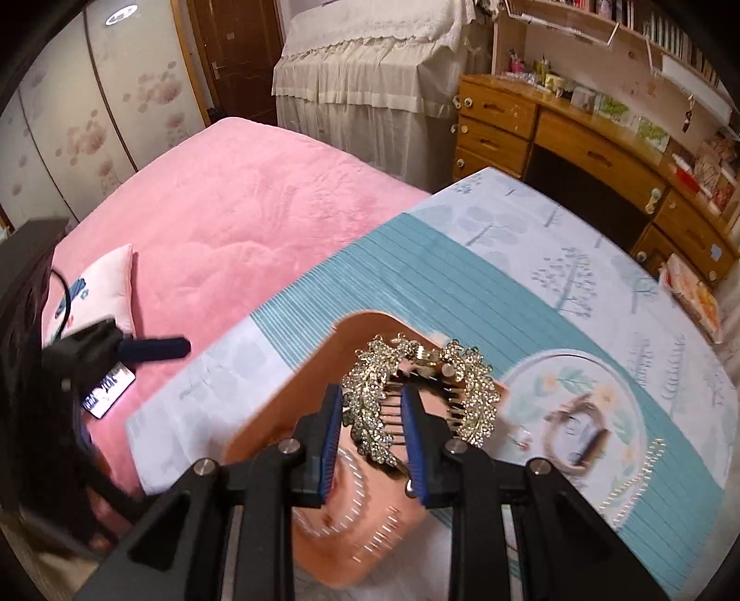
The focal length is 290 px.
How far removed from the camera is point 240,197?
0.651 metres

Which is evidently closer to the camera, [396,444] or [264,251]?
[396,444]

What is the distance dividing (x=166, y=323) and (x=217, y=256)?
0.179m

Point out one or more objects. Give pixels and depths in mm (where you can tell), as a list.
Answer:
- hair comb (478, 395): 124 mm
- pink watch (578, 435): 186 mm
- round printed mat (638, 416)
- pearl strand (643, 472)

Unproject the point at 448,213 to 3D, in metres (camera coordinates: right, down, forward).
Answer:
(0.102, -0.140, 0.348)

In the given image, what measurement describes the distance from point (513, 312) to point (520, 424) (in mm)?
113

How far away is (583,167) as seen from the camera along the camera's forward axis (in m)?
0.631

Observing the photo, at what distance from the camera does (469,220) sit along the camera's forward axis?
0.337m

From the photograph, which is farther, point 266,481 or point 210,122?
point 210,122

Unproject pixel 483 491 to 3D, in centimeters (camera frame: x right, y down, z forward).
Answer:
(2.9, 4.4, 5.8)

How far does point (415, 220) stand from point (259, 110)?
308.4 centimetres

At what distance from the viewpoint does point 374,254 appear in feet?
1.034

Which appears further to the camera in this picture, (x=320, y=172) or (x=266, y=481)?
(x=320, y=172)

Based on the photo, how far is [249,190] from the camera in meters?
0.663

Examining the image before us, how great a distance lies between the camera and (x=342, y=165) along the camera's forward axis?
0.675 metres

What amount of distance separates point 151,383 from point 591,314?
66.0cm

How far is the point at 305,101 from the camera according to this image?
4.518ft

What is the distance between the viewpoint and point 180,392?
0.238 meters
